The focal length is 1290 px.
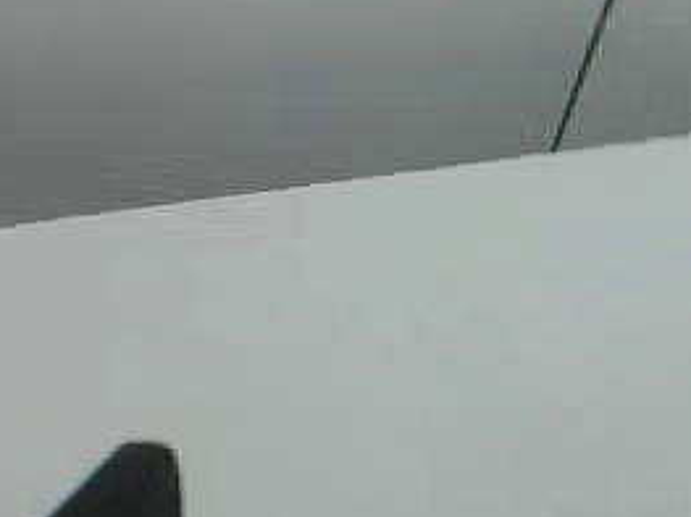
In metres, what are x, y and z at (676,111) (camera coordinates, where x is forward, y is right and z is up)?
(0.685, 0.179, 0.079)

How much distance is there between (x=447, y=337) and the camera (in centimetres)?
47.5

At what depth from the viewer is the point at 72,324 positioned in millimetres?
437

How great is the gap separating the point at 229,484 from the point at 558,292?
16.9 cm

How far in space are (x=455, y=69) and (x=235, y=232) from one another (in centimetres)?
16.2

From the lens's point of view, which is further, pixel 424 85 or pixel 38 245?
pixel 424 85

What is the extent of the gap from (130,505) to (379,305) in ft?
1.229

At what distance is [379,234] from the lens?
510mm

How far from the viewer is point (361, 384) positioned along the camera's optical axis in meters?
0.447

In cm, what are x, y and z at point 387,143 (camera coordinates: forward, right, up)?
(61.2, 2.0, 5.5)

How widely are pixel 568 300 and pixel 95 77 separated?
208 mm

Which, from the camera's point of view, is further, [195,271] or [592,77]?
[592,77]

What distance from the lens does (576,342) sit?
0.489 m

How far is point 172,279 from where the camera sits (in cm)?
46.4

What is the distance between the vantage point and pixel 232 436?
41.7cm

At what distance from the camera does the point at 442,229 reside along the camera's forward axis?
1.717 feet

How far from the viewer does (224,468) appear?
1.337 ft

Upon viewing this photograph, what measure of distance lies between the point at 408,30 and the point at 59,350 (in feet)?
0.749

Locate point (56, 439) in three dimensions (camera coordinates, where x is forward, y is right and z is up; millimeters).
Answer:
(402, -86, -54)

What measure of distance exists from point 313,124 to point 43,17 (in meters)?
0.139
